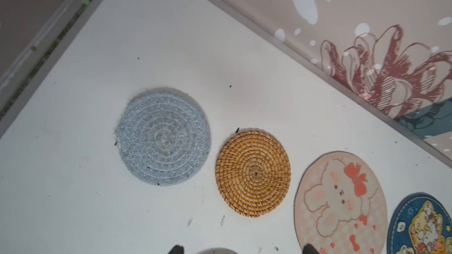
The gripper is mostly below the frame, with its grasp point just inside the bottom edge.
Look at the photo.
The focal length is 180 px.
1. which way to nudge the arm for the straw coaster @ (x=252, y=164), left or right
right
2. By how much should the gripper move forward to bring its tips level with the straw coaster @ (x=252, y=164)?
0.148 meters
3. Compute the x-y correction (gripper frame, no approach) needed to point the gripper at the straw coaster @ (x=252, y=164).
right 0.015 meters, down 0.040 meters
